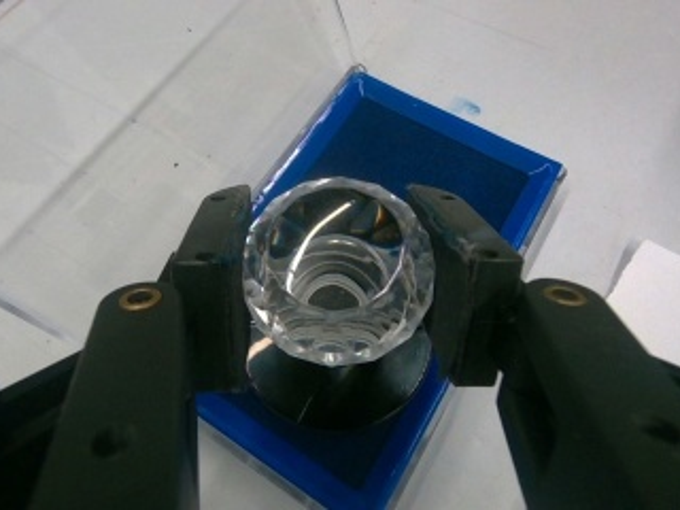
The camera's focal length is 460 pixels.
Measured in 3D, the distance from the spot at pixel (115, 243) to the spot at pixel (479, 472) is 0.143 m.
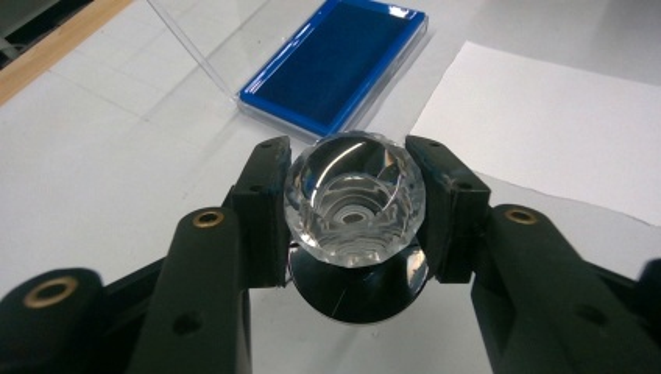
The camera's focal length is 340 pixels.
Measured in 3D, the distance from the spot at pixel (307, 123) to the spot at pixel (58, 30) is 0.381 m.
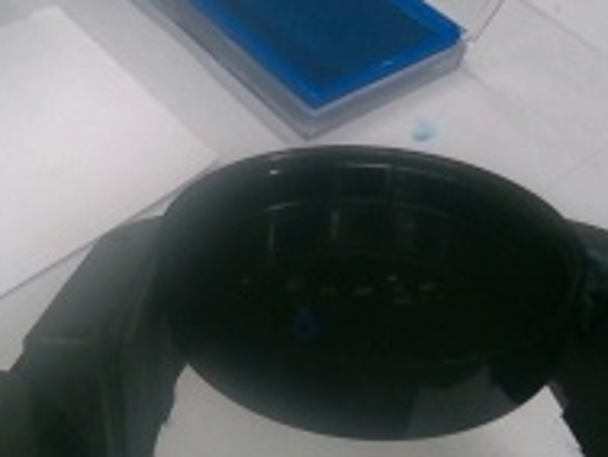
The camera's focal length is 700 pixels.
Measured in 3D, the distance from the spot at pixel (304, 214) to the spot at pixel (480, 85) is 0.202 m.
